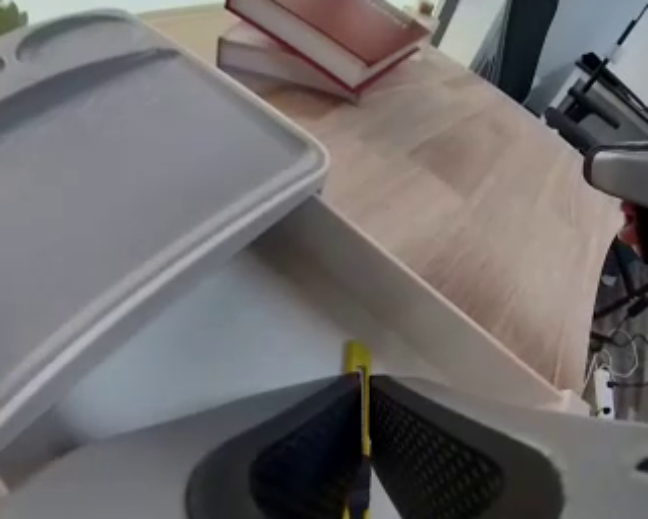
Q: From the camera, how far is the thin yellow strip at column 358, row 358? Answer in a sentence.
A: In this image, the depth of the thin yellow strip at column 358, row 358 is roughly 160 millimetres.
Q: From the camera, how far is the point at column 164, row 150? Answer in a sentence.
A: In this image, the depth of the point at column 164, row 150 is roughly 123 millimetres.
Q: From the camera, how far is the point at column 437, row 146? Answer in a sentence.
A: In this image, the depth of the point at column 437, row 146 is roughly 308 millimetres.
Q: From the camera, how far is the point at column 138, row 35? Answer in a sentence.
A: In this image, the depth of the point at column 138, row 35 is roughly 161 millimetres.
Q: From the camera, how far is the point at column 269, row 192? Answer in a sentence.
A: In this image, the depth of the point at column 269, row 192 is roughly 119 millimetres.
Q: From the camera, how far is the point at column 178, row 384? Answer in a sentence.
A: In this image, the depth of the point at column 178, row 384 is roughly 135 millimetres.
